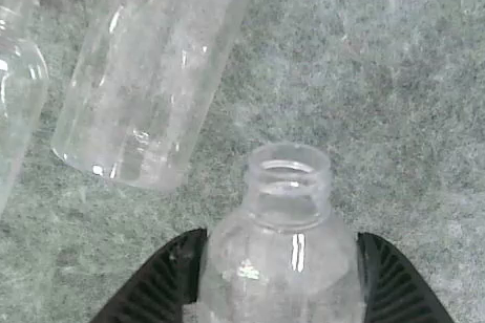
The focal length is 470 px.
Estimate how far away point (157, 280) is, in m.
0.109
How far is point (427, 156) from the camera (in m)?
0.199
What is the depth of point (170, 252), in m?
0.120
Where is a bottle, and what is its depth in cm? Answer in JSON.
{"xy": [156, 49], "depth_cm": 17.3}
